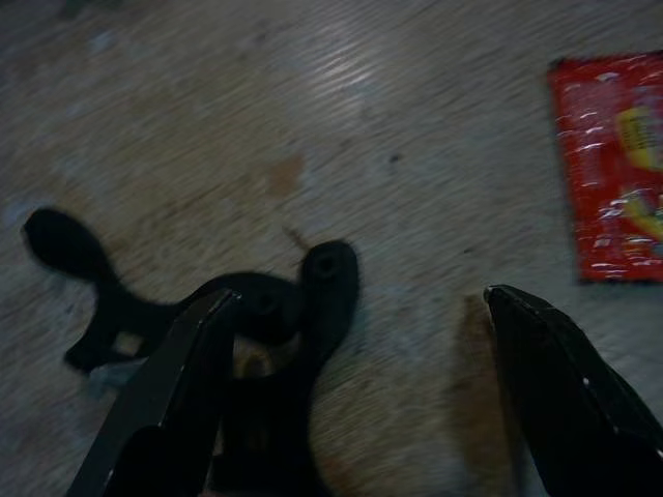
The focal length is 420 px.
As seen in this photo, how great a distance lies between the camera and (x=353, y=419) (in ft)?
0.355

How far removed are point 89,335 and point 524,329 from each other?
0.389 feet

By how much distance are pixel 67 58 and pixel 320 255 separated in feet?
0.458

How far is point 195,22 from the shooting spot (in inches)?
6.59

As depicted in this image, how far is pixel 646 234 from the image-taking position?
4.41 inches

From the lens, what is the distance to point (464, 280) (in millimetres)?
119

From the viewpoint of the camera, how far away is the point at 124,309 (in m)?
0.127

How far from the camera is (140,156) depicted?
149mm

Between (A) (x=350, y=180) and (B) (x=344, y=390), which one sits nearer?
(B) (x=344, y=390)

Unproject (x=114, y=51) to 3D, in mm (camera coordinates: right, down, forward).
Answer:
(-89, -78, 168)

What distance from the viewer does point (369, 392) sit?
0.110 meters

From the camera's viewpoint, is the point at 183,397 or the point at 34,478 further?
the point at 34,478

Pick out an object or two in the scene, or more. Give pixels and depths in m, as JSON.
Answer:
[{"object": "wrapper", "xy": [611, 207], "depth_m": 0.116}]

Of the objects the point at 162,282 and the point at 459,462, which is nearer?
the point at 459,462

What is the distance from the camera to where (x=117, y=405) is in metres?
0.067

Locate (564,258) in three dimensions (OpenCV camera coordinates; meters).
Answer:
(0.062, 0.003, 0.115)

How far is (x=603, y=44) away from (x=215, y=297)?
14.3cm

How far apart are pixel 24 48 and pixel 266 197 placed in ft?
0.430
